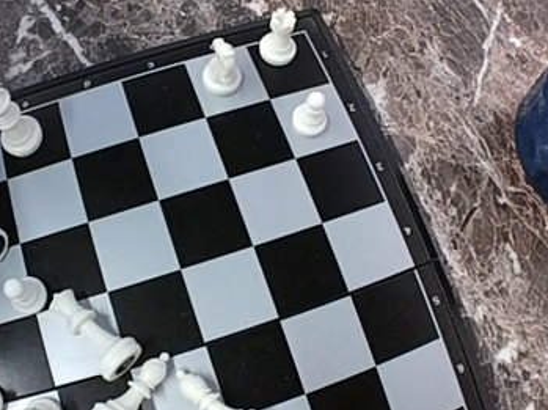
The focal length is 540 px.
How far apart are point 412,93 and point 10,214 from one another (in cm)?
20.9

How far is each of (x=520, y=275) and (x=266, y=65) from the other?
16.4 cm

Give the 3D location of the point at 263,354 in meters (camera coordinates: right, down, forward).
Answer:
(-0.003, 0.059, 0.210)

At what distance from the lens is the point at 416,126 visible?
27.3 cm

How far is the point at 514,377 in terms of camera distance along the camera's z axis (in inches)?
9.29

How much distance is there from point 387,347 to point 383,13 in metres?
0.186

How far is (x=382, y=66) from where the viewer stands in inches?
11.12

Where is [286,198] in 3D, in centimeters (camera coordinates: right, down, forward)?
(0.5, -0.3, 23.3)

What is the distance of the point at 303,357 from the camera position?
21.2 centimetres

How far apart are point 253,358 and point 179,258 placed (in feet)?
0.167

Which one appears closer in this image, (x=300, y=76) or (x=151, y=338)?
(x=151, y=338)

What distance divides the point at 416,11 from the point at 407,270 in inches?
6.28

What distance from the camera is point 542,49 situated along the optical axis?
30.4cm

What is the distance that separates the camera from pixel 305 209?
233mm

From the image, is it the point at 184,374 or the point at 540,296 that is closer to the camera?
the point at 184,374

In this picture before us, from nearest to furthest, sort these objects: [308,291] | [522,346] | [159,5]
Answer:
[308,291] < [522,346] < [159,5]

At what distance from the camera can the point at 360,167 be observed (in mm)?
243

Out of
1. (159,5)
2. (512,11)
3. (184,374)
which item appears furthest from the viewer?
(512,11)

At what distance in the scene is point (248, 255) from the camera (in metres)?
0.223

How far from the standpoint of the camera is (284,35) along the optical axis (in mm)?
243

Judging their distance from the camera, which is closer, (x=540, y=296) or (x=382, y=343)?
(x=382, y=343)

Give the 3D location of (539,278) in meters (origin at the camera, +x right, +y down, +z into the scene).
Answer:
(0.137, 0.037, 0.254)

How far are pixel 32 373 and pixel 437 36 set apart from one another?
27.2 centimetres
